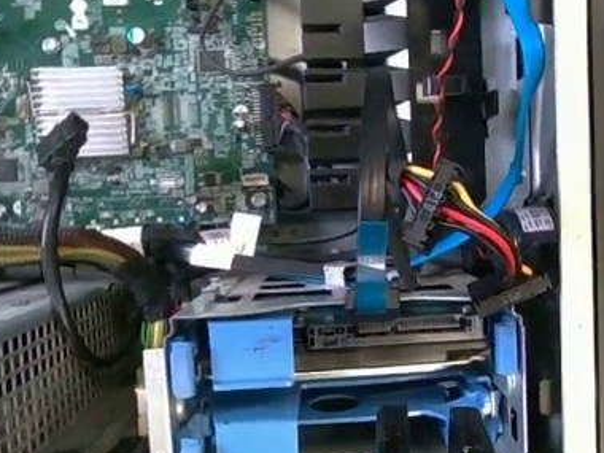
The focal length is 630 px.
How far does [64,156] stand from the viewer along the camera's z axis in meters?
0.274

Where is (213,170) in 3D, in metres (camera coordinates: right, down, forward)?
(-0.046, -0.029, 0.341)

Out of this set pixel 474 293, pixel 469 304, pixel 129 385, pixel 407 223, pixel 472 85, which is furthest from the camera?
pixel 129 385

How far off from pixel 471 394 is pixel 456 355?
0.026 metres

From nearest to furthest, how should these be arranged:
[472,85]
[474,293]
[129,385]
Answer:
[474,293] → [472,85] → [129,385]

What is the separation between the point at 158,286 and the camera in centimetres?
27.6

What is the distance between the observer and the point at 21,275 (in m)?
0.354

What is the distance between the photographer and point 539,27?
191mm

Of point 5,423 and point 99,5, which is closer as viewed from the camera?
point 5,423

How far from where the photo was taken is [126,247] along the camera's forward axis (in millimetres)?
277

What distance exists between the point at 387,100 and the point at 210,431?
123mm

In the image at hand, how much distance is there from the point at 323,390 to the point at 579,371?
0.104 meters

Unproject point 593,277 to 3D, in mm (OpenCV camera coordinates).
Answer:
(91, 16, 186)

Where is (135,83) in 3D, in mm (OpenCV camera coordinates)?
(-84, -73, 337)

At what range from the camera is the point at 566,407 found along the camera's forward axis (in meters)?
0.185

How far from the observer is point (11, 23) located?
1.117ft

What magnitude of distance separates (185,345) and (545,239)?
0.121 m

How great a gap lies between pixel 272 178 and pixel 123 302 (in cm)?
10.2

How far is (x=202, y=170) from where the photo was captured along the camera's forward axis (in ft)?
1.118

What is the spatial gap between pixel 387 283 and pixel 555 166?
0.228 feet

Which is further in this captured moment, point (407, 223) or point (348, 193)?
point (348, 193)

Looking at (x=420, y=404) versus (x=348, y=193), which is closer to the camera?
(x=420, y=404)

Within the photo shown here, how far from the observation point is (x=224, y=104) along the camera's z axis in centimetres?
33.9
